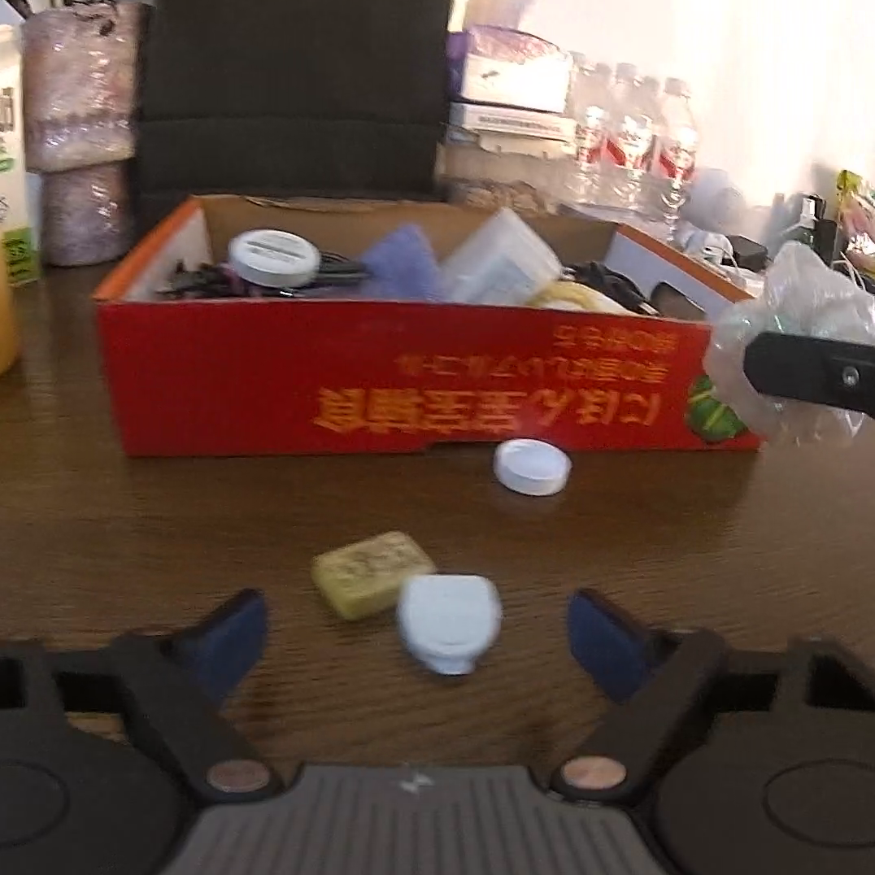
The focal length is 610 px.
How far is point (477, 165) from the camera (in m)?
0.500
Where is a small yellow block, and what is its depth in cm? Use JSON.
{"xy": [362, 576], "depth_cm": 18.4}
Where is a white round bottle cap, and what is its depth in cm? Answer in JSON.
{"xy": [528, 466], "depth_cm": 25.0}
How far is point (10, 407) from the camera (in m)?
0.268
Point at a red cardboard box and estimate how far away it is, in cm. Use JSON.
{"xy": [212, 378], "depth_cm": 22.5}
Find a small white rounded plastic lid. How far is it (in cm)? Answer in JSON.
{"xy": [447, 616], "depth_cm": 17.1}
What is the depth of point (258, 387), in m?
0.230
